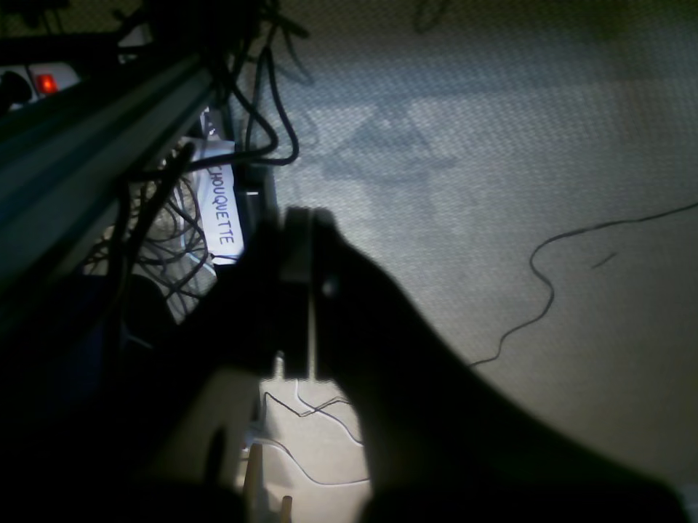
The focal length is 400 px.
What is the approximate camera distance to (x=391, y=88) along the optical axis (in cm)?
53.8

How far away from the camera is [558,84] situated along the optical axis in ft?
1.823

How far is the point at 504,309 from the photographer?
2.517ft

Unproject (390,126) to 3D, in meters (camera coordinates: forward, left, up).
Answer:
(0.565, -0.056, 0.189)

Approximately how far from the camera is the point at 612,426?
982mm

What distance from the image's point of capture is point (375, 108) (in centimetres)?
55.1

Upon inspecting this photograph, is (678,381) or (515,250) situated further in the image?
(678,381)

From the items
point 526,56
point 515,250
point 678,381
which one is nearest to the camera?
point 526,56

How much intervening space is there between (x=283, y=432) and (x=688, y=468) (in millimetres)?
1036

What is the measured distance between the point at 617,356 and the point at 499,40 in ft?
2.188

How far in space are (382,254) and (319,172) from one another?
0.181m

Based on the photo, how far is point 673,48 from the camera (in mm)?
543

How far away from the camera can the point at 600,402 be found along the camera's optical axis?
93.3 cm

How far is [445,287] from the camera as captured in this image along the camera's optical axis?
0.730m

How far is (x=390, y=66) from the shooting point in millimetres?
524

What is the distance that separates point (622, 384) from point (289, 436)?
72.7 cm

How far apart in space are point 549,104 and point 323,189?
1.068ft

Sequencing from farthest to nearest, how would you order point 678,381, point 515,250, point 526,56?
point 678,381 > point 515,250 > point 526,56

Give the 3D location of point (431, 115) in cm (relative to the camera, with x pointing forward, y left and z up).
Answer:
(56.3, -11.0, 20.0)

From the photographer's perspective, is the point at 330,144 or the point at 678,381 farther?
the point at 678,381

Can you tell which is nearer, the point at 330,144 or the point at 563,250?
the point at 330,144

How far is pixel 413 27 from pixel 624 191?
1.343 ft

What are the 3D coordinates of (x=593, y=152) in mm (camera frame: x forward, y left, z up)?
(612, -346, 157)
